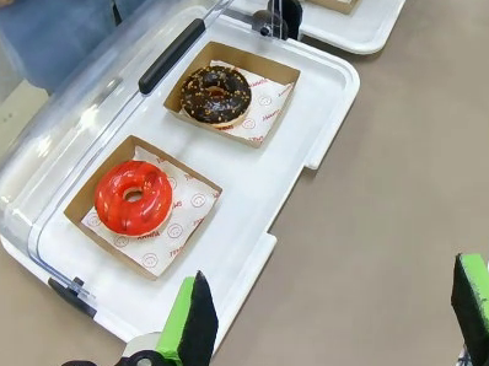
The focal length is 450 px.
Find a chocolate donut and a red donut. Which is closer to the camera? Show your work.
Chocolate donut: pixel (215, 93), depth ≈ 57.3 cm
Red donut: pixel (134, 195), depth ≈ 49.3 cm
Compare the depths: 49.3 < 57.3
Closer to the camera: red donut
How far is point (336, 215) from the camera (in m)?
0.527
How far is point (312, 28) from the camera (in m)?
0.655
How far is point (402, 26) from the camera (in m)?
0.714
